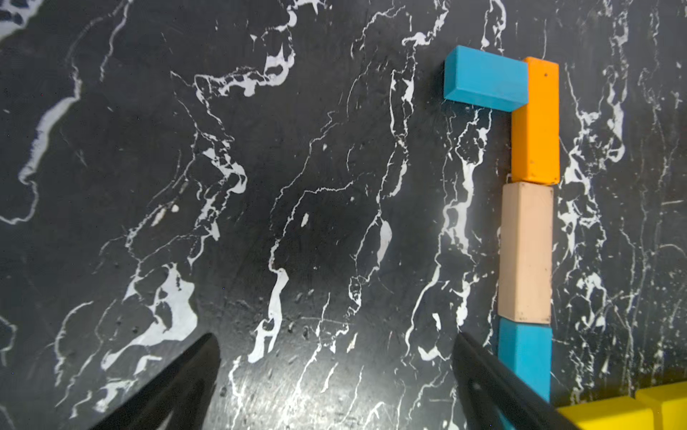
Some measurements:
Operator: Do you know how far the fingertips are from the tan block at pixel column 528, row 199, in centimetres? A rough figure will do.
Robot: 16
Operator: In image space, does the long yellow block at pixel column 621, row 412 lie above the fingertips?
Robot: no
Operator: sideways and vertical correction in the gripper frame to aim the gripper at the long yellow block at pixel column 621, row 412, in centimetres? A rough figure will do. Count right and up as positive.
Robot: (20, -11)
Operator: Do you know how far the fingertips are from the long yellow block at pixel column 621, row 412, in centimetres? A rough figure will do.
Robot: 24
